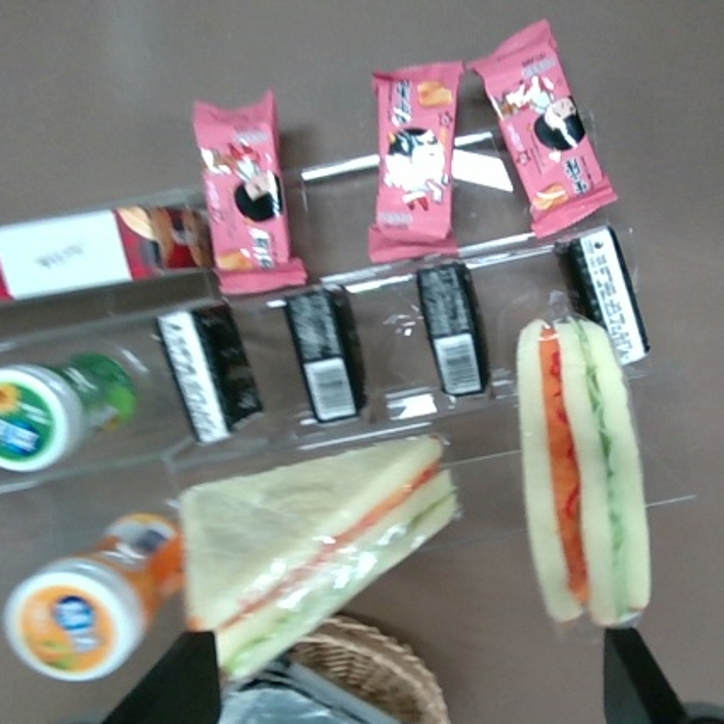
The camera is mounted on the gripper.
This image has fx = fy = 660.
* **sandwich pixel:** (583,474)
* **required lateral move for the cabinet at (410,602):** Can't see any cabinet.
